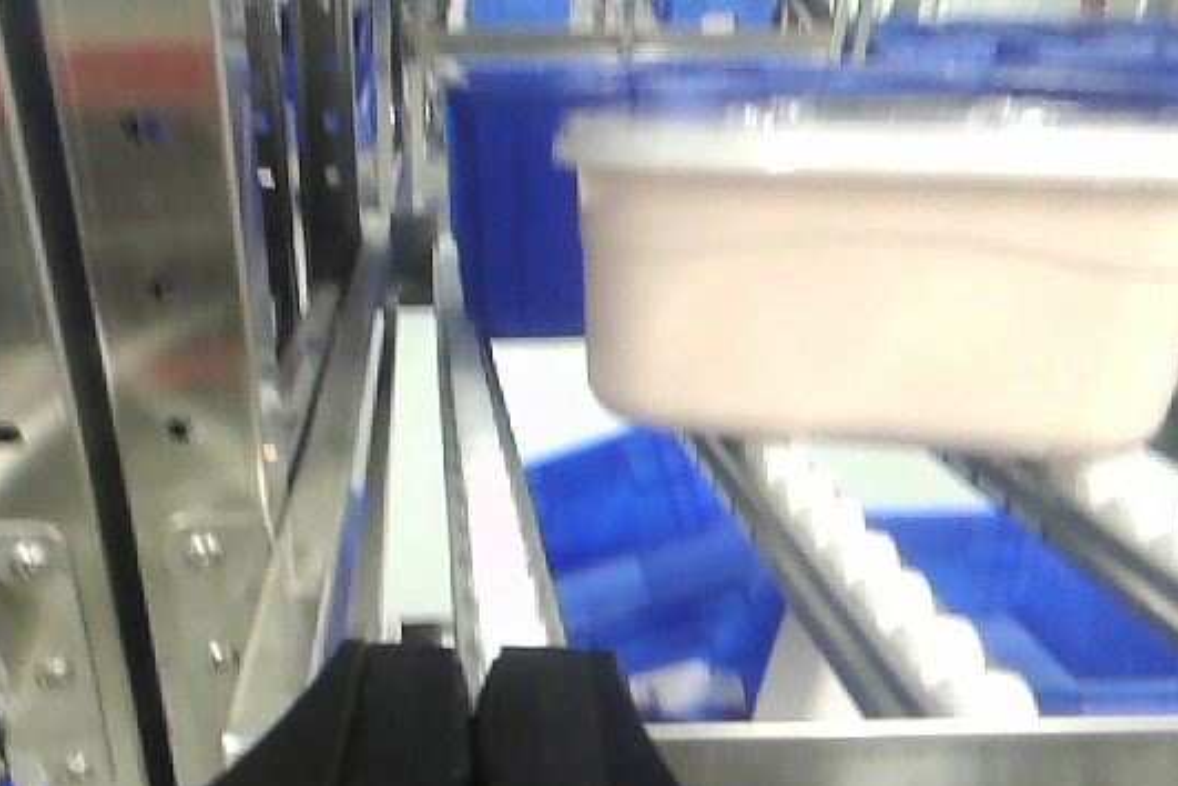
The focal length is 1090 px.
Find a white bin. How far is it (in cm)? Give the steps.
Location: (950, 278)
Edge pixels: (870, 114), (870, 436)
Apparent span = 436 - 114 = 322 px
True span: about 15.4 cm
Depth = focal length * true span / apparent span = 1090 * 15.4 / 322 = 52.1 cm
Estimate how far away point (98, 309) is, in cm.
33.2
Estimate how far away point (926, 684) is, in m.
0.371
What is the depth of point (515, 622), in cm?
30.6
